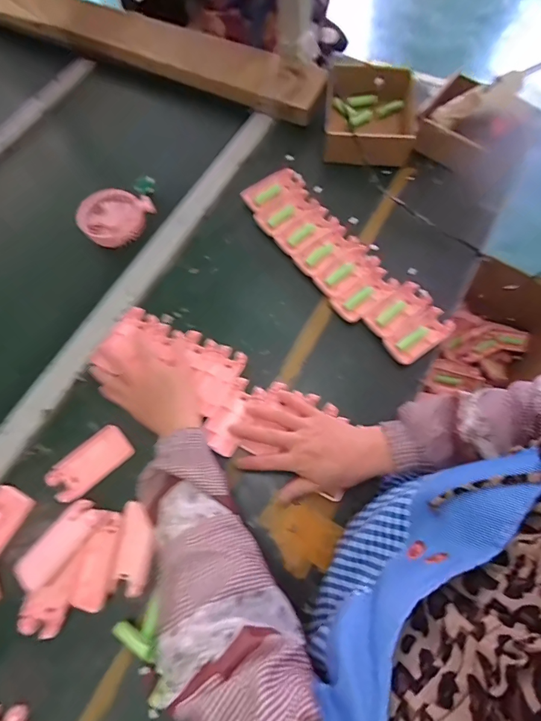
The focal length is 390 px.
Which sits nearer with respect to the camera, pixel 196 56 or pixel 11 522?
pixel 11 522

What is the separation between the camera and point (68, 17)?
756mm

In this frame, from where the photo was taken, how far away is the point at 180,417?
472 mm

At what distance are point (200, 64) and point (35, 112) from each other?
1.009ft

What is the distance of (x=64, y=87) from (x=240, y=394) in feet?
2.275

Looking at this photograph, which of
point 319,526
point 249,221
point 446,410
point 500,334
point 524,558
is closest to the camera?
point 524,558

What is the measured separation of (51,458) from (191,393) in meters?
0.187

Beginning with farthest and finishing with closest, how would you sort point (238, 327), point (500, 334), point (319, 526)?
point (500, 334) > point (238, 327) > point (319, 526)

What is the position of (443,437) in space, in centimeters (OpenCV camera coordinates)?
(17.9, 7.9, 40.1)

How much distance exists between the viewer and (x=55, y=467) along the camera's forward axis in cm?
46.3

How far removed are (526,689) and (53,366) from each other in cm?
54.2

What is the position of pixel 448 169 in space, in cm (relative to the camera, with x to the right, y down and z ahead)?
(29.3, -31.5, 63.8)

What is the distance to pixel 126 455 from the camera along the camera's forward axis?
469mm

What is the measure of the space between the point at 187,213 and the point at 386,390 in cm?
40.8

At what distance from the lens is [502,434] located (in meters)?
0.398

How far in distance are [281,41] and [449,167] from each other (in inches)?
13.95

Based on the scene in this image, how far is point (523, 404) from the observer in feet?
1.263

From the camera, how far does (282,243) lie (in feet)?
1.886

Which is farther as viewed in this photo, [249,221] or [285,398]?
[249,221]

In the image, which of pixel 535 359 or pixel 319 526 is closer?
pixel 319 526

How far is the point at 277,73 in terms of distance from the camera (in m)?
0.644

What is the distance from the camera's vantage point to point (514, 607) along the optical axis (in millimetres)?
207

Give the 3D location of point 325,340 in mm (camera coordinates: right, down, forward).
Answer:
(77, -28, 540)
